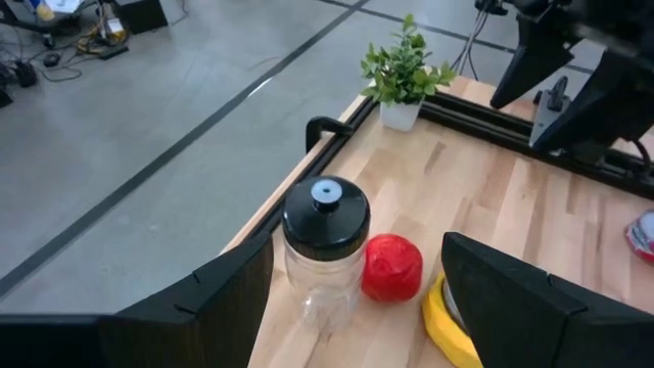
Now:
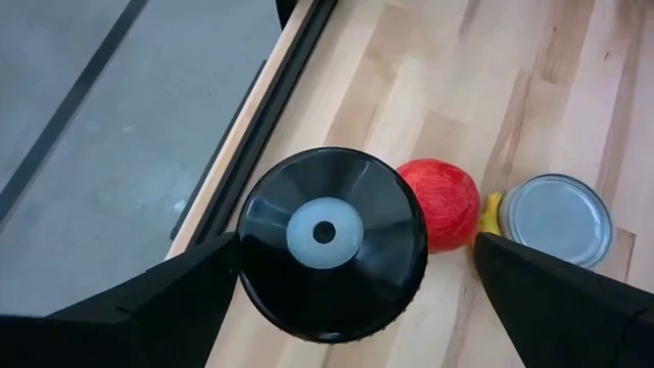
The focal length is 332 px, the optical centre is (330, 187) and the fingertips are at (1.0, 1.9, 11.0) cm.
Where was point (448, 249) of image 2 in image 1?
[402, 298]
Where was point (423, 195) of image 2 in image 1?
[383, 251]
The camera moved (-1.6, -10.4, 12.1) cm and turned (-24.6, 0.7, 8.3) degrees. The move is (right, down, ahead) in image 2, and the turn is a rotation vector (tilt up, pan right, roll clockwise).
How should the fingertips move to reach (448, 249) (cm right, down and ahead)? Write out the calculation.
In image 1: (402, 298)
Lens distortion: small
With the camera's turn undone = (402, 298) rotated by (24.6, -0.7, -8.3) degrees = (399, 141)
Shift in y = 141 − 249 = -108 px
Pixels from centre = 141 − 187 = -46 px
Depth = (focal length × move down − pixels from centre × move ahead) / shift = (332 × (-10.4) − (-46) × 12.1) / (-108) = (-3452.8 − (-556.6)) / (-108) = -2896.2 / (-108) = 26.8 cm
Right of the camera = (x − centre x) × depth / focal length = (448 − 330) × 26.8 / 332 = 9.5 cm
Down from the camera = (y − centre y) × depth / focal length = (249 − 187) × 26.8 / 332 = 5.0 cm
From the fingertips = (right, down, depth) − fingertips = (9.5, 5.0, 26.8) − (1.0, 1.9, 11.0) = (8.5, 3.1, 15.8) cm
Is that point where the fingertips would close? no
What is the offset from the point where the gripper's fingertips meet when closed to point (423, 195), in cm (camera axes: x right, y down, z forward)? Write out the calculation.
In image 1: (383, 251)
Lens distortion: small
With the camera's turn undone = (383, 251) rotated by (24.6, -0.7, -8.3) degrees = (378, 98)
Shift in y = 98 − 195 = -97 px
Pixels from centre = 98 − 187 = -89 px
Depth = (focal length × move down − pixels from centre × move ahead) / shift = (332 × (-10.4) − (-89) × 12.1) / (-97) = (-3452.8 − (-1076.9)) / (-97) = -2375.9 / (-97) = 24.5 cm
Right of the camera = (x − centre x) × depth / focal length = (423 − 330) × 24.5 / 332 = 6.9 cm
Down from the camera = (y − centre y) × depth / focal length = (195 − 187) × 24.5 / 332 = 0.6 cm
From the fingertips = (right, down, depth) − fingertips = (6.9, 0.6, 24.5) − (1.0, 1.9, 11.0) = (5.9, -1.3, 13.5) cm
Is that point where the fingertips would close? no
